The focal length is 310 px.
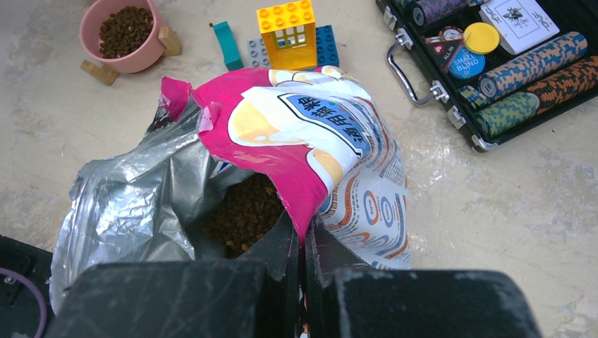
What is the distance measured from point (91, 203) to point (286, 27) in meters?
0.263

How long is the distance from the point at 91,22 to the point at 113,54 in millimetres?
64

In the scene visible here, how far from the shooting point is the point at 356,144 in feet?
0.505

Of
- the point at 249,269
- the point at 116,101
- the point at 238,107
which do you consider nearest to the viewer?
the point at 249,269

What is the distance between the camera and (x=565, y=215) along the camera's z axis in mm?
402

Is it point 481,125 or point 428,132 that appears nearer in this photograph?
point 481,125

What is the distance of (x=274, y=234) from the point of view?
0.344ft

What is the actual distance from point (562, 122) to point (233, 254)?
1.571 ft

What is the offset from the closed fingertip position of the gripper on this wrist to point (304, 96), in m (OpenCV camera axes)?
(0.002, -0.070, 0.027)

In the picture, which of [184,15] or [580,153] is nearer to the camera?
[580,153]

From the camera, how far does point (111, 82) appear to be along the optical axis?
502 mm

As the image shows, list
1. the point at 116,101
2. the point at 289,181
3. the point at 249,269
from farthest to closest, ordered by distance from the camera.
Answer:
1. the point at 116,101
2. the point at 289,181
3. the point at 249,269

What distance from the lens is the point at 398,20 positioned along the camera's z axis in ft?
1.450

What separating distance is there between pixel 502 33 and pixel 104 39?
0.613m

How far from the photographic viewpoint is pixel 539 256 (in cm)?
39.4

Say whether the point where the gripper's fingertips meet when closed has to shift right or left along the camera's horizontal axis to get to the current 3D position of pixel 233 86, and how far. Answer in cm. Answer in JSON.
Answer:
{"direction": "left", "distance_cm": 4.1}

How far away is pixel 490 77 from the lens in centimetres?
41.1

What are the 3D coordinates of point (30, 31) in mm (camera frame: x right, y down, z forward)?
(-491, -255, 544)

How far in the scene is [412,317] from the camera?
0.102ft

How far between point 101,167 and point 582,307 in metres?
0.544

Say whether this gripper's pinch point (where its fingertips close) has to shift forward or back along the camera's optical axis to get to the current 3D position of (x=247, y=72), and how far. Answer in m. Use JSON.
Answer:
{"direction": "forward", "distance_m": 0.053}

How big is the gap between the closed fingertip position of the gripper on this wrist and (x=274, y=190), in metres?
0.196

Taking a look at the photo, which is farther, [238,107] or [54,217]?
[54,217]

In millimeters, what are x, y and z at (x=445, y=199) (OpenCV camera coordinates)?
(194, 36, 420)

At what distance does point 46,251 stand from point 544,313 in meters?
0.695

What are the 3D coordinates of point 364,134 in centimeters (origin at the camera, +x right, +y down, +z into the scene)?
(3.3, -2.2, 17.0)

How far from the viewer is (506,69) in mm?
405
